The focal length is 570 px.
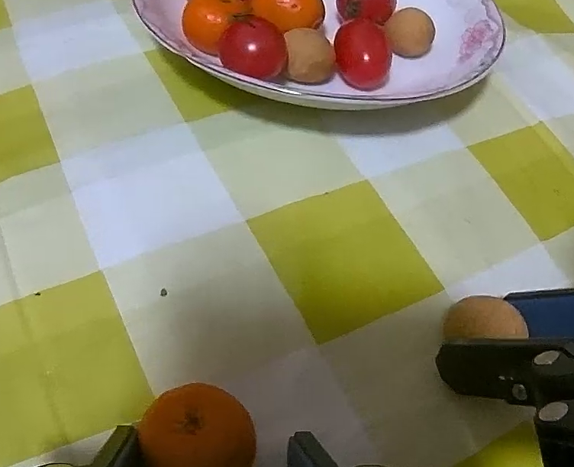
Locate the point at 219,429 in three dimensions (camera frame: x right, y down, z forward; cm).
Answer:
(-1.6, 4.7, 13.1)

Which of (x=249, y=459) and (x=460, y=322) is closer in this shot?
(x=249, y=459)

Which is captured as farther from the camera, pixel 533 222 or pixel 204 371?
pixel 533 222

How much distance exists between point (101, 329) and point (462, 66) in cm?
19.6

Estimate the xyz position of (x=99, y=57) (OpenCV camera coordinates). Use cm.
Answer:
(-8.8, -8.8, 25.9)

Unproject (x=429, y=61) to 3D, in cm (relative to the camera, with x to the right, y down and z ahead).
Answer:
(7.2, -8.6, 27.0)

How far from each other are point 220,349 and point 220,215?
0.179 ft

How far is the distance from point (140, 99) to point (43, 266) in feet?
0.305

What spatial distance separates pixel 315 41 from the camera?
23.9 cm

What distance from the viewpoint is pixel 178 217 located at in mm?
210

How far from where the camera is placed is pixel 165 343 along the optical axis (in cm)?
17.9

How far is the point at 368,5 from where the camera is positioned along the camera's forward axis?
0.861 ft

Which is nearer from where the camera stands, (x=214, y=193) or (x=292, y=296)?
(x=292, y=296)

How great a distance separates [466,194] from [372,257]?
5.8 centimetres

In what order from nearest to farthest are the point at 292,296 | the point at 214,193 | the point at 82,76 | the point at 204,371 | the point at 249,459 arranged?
the point at 249,459
the point at 204,371
the point at 292,296
the point at 214,193
the point at 82,76

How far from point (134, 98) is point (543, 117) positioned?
0.203m

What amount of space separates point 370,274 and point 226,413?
3.53 inches

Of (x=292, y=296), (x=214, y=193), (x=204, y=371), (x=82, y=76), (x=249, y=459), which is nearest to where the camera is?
(x=249, y=459)

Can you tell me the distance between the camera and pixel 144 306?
0.186 metres

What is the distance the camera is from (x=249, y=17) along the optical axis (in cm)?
22.8

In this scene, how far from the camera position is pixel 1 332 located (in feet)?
0.562

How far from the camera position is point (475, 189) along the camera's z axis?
23.9cm

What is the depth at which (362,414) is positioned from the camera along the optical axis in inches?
6.87
